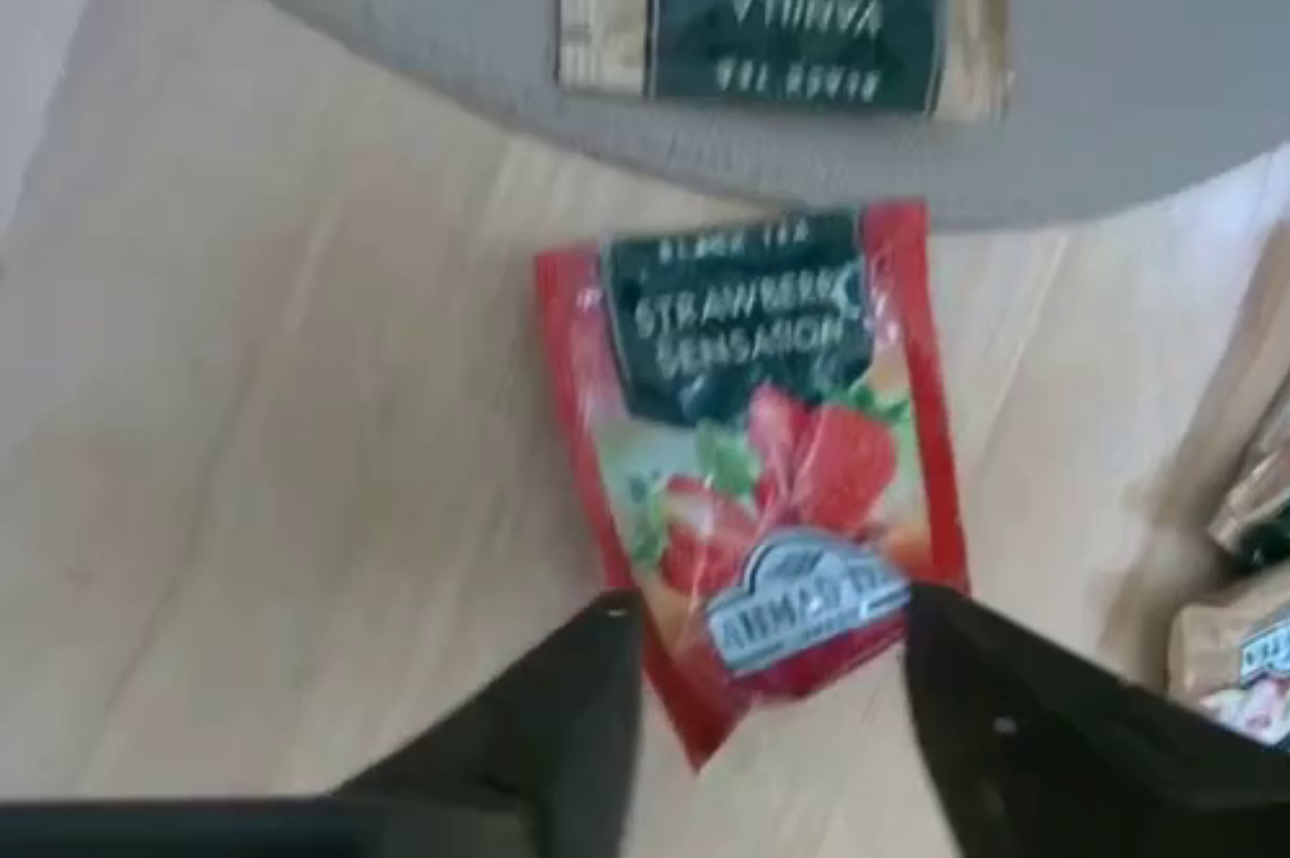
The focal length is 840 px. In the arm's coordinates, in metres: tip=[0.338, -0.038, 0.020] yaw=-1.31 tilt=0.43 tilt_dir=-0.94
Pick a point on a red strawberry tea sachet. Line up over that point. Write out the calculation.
Red strawberry tea sachet: at (748, 466)
Spot straight below the gripper: (767, 606)
Offset right in the picture ≈ -0.004 m
Offset up in the picture ≈ 0.019 m
Picture right, in the arm's axes = (cos(yaw), sin(yaw)) = (cos(-1.31), sin(-1.31)) = (0.258, -0.966)
Picture up, in the arm's axes = (-sin(yaw), cos(yaw)) = (0.966, 0.258)
Move = offset right × picture right + offset up × picture up = -0.004 × (0.258, -0.966) + 0.019 × (0.966, 0.258) = (0.017, 0.009) m
Goal = tip + move = (0.338, -0.038) + (0.017, 0.009) = (0.355, -0.029) m
Length of the move = √(0.017² + 0.009²) = 0.019 m
Lined up before moving (within 0.02 m)? 0.019 < 0.02, so yes
